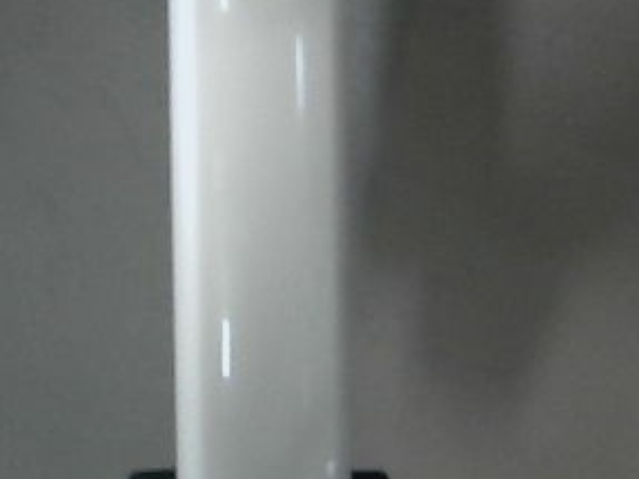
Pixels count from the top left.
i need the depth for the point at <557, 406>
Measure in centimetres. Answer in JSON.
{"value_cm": 23.0}
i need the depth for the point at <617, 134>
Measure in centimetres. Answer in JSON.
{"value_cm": 20.4}
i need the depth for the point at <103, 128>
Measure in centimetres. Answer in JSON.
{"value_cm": 22.1}
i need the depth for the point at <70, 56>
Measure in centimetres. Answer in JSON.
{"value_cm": 21.5}
